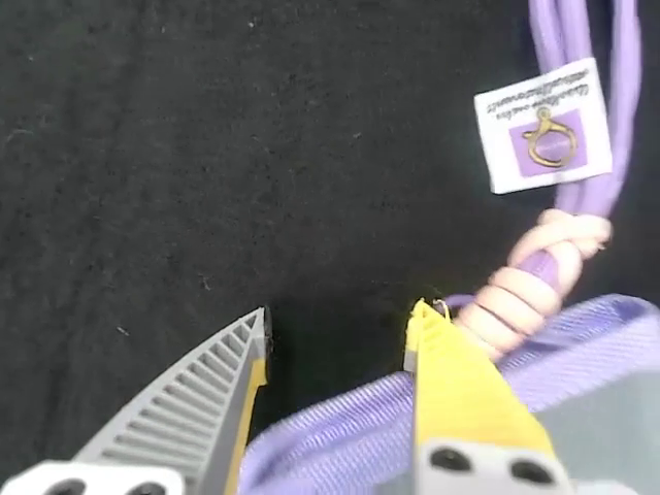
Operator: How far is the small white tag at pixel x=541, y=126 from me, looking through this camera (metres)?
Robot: approximately 0.167 m
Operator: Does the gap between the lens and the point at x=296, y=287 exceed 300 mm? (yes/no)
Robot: no
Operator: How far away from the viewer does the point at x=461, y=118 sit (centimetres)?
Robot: approximately 17.7 cm
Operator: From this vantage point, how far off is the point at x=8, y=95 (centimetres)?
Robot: approximately 17.9 cm
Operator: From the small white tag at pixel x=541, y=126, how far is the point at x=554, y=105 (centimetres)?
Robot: approximately 0.8 cm
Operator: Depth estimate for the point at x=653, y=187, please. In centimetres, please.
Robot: approximately 17.4 cm
